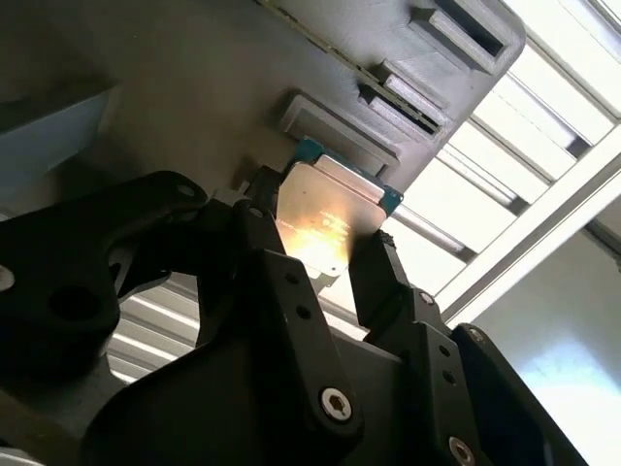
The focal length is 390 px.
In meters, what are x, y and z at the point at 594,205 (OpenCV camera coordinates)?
(0.159, -0.015, 0.213)

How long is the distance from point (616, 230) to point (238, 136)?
0.440 meters

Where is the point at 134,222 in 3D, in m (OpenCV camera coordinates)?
(-0.040, -0.002, 0.088)

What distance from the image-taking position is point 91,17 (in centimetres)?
15.7

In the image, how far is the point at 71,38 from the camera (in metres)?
0.161

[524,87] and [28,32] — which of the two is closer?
[28,32]

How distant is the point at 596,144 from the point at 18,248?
0.797ft

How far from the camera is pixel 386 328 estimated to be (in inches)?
4.65

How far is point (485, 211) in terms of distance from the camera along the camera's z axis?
0.216 m

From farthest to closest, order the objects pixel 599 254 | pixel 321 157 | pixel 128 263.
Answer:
pixel 599 254
pixel 321 157
pixel 128 263

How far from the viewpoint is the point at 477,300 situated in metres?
0.247

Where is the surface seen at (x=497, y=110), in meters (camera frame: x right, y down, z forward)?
(0.092, -0.060, 0.187)

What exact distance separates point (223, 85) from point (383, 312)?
0.396 ft

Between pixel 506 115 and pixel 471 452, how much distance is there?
0.558 feet

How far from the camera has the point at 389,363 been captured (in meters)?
0.088

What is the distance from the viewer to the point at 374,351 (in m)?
0.089

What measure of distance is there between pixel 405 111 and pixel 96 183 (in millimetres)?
156

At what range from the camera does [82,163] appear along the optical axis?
19.0 cm

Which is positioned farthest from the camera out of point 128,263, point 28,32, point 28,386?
point 28,32

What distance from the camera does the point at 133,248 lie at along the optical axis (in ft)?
0.296

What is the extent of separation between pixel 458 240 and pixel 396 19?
126 mm

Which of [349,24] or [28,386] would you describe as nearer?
[28,386]
